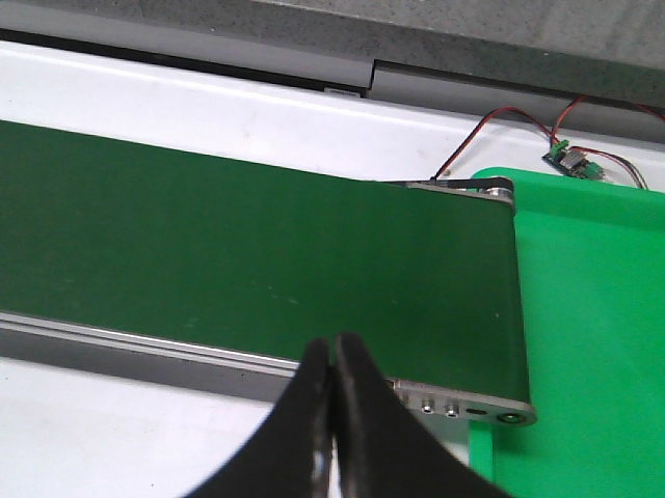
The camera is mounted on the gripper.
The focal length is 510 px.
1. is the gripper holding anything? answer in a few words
nothing that i can see
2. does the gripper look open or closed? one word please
closed
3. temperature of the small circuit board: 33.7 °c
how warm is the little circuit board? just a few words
33.7 °c
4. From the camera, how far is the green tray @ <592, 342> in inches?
14.9 inches
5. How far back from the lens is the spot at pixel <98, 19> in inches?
20.0 inches
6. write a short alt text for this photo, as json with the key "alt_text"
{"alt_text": "a dark green panel with metal edges on a white surface, beside a bright green area with a small circuit board and red and black wires"}
